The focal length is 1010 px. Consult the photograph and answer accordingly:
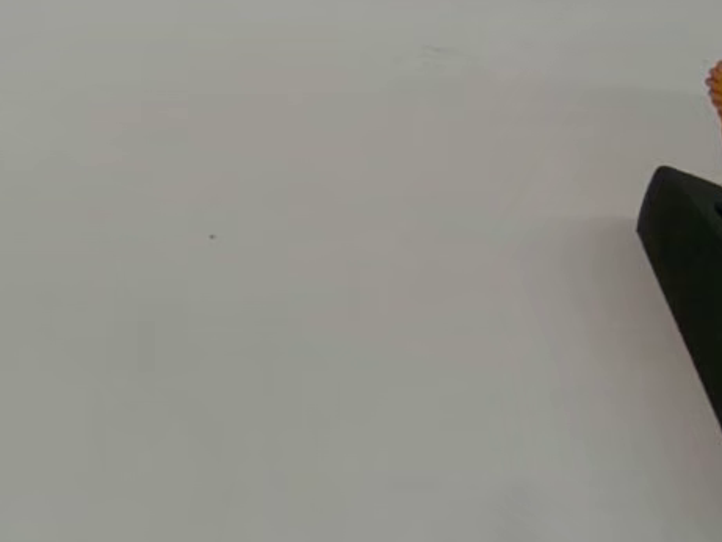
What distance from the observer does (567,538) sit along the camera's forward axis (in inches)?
14.06

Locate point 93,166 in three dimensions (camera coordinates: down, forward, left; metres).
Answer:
(-0.049, 0.464, 0.127)

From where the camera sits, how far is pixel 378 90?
559 mm

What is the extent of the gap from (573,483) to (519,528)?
0.103 feet

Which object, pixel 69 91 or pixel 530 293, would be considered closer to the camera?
pixel 530 293

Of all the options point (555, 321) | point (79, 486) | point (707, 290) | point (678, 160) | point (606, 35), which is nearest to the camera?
point (707, 290)

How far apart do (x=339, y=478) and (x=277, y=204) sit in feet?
0.51

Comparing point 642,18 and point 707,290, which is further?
point 642,18

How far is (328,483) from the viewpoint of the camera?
35.5cm

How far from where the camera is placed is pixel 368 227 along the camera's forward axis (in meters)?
0.47

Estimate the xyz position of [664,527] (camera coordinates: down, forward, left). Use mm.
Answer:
(88, 369, -102)

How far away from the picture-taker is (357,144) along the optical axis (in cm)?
51.5

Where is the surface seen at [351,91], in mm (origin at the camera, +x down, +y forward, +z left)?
(-98, 554, 7)

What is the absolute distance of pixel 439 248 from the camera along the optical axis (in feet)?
1.52

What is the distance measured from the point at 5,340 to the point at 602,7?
0.47 meters

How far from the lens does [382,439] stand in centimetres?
37.5

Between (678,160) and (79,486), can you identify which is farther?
(678,160)

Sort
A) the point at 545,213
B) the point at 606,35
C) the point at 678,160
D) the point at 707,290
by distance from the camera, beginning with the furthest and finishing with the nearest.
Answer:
1. the point at 606,35
2. the point at 678,160
3. the point at 545,213
4. the point at 707,290

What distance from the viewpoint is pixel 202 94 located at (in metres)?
0.53

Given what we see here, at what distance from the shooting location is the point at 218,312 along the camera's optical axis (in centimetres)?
40.7

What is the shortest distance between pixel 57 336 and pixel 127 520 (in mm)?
89

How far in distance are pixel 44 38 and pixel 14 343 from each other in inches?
9.27

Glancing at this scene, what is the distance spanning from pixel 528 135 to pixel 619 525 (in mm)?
243
